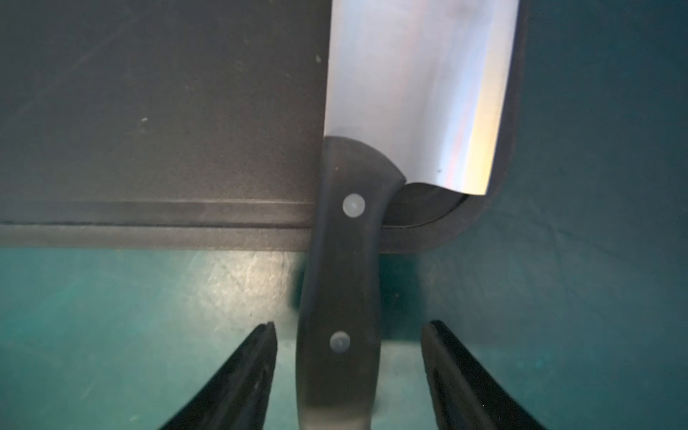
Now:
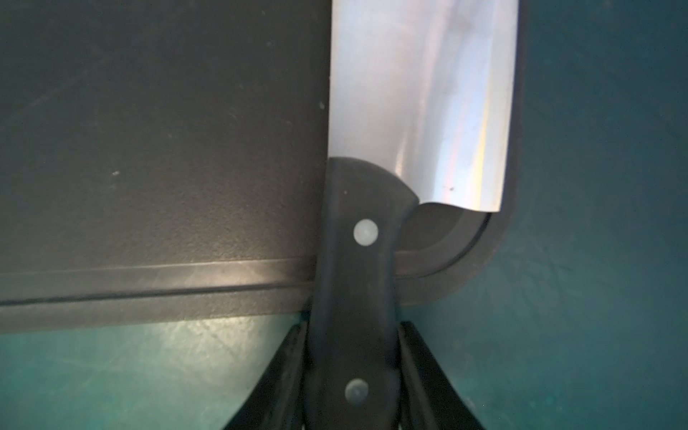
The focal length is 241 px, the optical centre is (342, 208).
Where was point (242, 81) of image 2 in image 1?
[248, 36]
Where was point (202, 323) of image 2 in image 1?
[214, 254]
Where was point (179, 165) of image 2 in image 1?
[194, 114]
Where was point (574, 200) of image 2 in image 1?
[580, 160]
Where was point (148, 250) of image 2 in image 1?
[170, 187]
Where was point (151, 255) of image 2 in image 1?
[172, 192]
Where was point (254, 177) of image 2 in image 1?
[257, 126]
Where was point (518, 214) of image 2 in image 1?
[514, 172]
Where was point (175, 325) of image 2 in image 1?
[193, 253]
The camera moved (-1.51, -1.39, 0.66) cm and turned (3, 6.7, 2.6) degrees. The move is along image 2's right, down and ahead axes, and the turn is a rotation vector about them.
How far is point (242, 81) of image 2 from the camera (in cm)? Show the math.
In image 1: (248, 36)
Lens distortion: small, but non-square pixels can throw off triangulation
Depth ≈ 8.8 cm
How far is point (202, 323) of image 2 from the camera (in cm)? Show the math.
In image 1: (214, 254)
Lens distortion: small, but non-square pixels can throw off triangulation
Depth ≈ 9.4 cm
